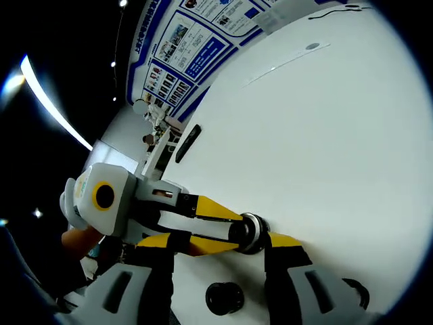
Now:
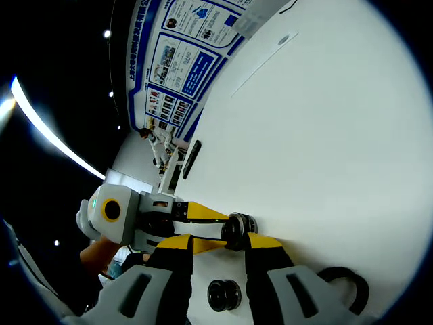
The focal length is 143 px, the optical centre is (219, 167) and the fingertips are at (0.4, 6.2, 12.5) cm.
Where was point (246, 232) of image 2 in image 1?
[263, 233]
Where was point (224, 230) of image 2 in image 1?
[233, 231]
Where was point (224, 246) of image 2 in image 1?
[234, 249]
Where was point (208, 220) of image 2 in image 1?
[219, 219]
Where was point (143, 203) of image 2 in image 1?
[140, 189]
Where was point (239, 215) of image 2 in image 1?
[255, 217]
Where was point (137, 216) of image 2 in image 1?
[131, 203]
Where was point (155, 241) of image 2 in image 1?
[148, 234]
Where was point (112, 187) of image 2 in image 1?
[107, 167]
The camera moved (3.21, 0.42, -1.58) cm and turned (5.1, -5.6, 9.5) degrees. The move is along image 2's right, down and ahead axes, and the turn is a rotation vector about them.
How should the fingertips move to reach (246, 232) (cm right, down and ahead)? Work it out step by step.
Match in image 1: (263, 233)
Lens distortion: significant, but it mostly cancels in the depth
Without the rotation = (263, 233) rotated by (-5.1, 5.6, -9.5) degrees = (294, 242)
Shift in x = 294 − 246 = 48 px
Pixels from centre = 294 − 219 = 75 px
Depth = (focal length × move right − pixels from centre × move ahead) / shift = (143 × 3.21 − 75 × (-1.58)) / 48 = (459.03 − (-118.5)) / 48 = 577.53 / 48 = 12.0 cm
Right of the camera ≈ 2.5 cm
Down from the camera ≈ 5.9 cm
Offset = (right, down, depth) − fingertips = (2.5, 5.9, 12.0) − (0.4, 6.2, 12.5) = (2.1, -0.3, -0.5) cm
Is that point where the fingertips would close? maybe
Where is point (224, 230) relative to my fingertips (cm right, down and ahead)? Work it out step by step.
Match in image 1: (233, 231)
Lens distortion: small
Without the rotation = (233, 231) rotated by (-5.1, 5.6, -9.5) degrees = (260, 244)
Shift in x = 260 − 224 = 36 px
Pixels from centre = 260 − 219 = 41 px
Depth = (focal length × move right − pixels from centre × move ahead) / shift = (143 × 3.21 − 41 × (-1.58)) / 36 = (459.03 − (-64.78)) / 36 = 523.81 / 36 = 14.6 cm
Right of the camera ≈ 0.5 cm
Down from the camera ≈ 6.8 cm
Offset = (right, down, depth) − fingertips = (0.5, 6.8, 14.6) − (0.4, 6.2, 12.5) = (0.1, 0.6, 2.1) cm
Is that point where the fingertips would close? no
